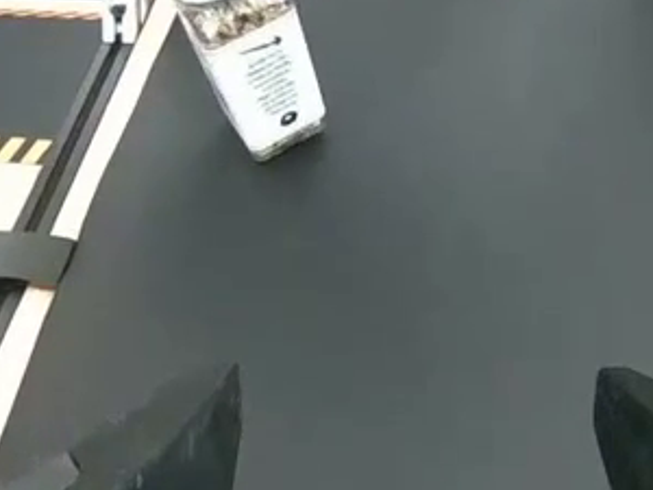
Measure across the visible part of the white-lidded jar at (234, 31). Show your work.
Physical span ≈ 4.5 cm
Opposite edges: (195, 46), (295, 9)
Span in pixels = √((295 - 195)² + (46 - 9)²) = 107 px
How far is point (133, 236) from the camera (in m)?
0.327
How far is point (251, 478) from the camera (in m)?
0.263
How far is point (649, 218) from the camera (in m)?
0.316
